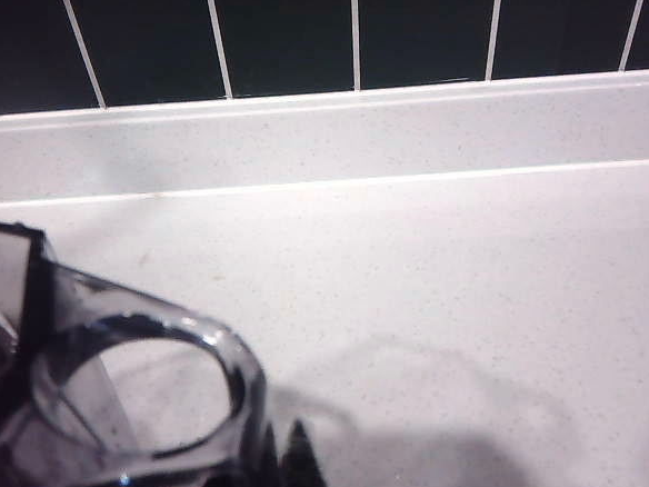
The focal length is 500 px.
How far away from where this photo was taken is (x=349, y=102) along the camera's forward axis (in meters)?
0.29

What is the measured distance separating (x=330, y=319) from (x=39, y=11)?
22.8cm

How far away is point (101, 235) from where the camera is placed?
11.71 inches

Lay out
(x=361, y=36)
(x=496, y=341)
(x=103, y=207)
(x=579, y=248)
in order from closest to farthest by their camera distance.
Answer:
(x=496, y=341)
(x=579, y=248)
(x=361, y=36)
(x=103, y=207)

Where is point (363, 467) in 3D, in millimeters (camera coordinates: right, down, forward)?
(14, 77, 176)

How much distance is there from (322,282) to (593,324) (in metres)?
0.12

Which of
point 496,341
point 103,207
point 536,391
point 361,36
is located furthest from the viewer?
point 103,207

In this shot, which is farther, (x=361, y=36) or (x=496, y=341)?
(x=361, y=36)

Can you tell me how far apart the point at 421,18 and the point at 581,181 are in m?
0.14

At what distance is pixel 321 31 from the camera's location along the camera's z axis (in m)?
0.28

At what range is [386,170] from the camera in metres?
0.32

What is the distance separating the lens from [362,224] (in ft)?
0.95

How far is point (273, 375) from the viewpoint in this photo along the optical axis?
0.21 meters

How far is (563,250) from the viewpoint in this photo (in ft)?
0.85

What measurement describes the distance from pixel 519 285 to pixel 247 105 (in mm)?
181

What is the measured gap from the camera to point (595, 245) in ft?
0.86

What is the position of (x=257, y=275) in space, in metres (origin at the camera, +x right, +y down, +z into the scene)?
(-0.035, 0.016, 0.260)

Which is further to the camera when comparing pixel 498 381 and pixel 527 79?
pixel 527 79

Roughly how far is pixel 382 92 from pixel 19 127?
0.711 feet

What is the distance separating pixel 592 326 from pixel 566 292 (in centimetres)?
2.1

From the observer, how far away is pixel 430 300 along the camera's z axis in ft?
0.78

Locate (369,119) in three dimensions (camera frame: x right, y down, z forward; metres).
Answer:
(0.027, -0.073, 0.297)
